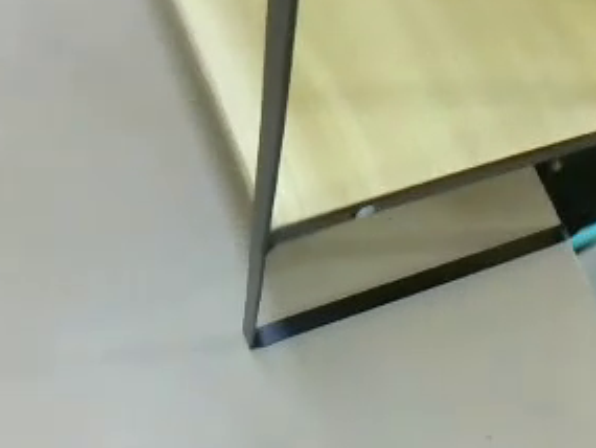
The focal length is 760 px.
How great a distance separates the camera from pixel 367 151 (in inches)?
10.12

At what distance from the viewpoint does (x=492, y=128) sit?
258mm

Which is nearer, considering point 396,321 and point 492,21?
point 492,21

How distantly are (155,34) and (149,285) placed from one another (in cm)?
16.8

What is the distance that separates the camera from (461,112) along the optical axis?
261 mm

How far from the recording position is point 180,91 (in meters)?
0.458

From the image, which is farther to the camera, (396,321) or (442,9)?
(396,321)

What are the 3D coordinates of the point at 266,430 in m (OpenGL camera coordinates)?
(-0.015, -0.105, -0.381)

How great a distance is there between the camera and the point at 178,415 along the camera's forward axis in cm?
38.5

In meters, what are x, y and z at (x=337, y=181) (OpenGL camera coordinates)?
(0.013, 0.014, -0.253)

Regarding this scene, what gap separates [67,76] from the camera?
468 millimetres

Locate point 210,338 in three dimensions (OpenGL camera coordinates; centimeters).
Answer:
(-4.6, -6.0, -40.0)

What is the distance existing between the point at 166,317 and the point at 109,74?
0.164 metres

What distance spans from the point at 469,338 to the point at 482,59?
0.579 ft

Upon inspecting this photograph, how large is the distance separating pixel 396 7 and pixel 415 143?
5.8 cm

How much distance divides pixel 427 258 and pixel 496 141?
164mm

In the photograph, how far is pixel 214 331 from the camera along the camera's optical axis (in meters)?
0.402

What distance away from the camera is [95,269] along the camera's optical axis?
1.371 ft

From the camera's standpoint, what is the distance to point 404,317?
40.2 cm

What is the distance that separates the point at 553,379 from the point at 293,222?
0.211 metres
